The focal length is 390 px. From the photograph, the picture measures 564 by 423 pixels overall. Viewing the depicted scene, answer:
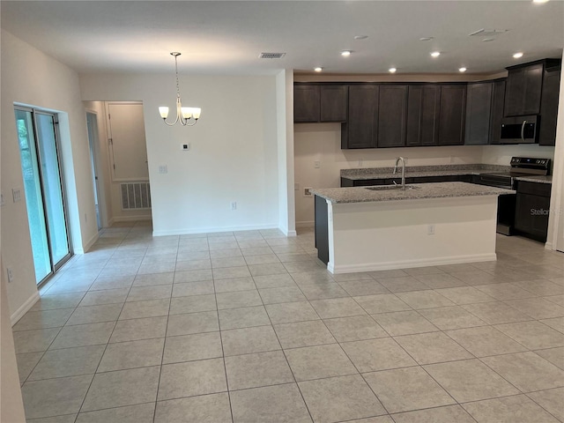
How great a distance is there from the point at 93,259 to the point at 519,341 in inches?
189

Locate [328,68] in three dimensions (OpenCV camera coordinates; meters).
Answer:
(0.67, -2.08, 5.70)

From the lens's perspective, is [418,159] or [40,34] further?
[418,159]

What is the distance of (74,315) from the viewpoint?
3.46 m

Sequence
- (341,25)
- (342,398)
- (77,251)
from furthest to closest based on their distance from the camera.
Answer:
(77,251) → (341,25) → (342,398)

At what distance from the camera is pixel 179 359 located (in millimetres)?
2717

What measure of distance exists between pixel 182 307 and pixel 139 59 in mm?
3097

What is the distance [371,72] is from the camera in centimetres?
621

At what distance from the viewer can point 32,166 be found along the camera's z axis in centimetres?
425

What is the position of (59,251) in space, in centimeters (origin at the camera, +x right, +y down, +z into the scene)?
(-287, 52, 505)

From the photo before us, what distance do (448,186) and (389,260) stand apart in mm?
1195

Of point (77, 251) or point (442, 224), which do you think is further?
point (77, 251)

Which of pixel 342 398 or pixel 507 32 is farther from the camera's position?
pixel 507 32

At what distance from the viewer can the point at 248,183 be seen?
6.49 metres

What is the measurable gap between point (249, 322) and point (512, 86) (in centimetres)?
532

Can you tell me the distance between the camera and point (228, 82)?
6164 mm

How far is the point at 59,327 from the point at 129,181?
4715mm

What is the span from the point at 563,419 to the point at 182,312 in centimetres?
275

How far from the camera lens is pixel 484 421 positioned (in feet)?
6.72

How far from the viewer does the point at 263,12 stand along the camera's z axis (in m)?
3.13

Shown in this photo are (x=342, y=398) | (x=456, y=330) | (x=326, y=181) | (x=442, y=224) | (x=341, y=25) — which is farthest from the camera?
(x=326, y=181)

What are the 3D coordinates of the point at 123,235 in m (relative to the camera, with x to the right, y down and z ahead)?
(-2.59, 0.40, 6.42)

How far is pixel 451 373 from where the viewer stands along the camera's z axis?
8.12 ft
